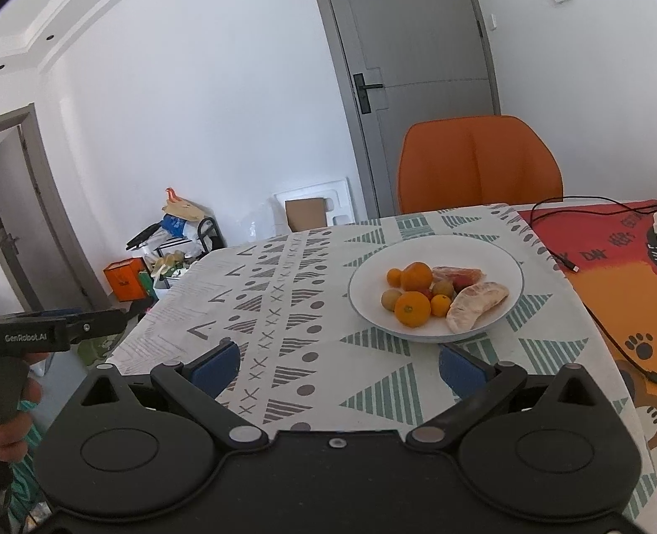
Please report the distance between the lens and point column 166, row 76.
about 155.4 cm
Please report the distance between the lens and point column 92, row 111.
about 167.4 cm
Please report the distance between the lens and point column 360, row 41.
about 136.5 cm
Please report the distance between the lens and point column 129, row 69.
about 151.8 cm
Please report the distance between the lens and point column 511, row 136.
about 71.0 cm
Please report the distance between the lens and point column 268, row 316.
about 42.8 cm
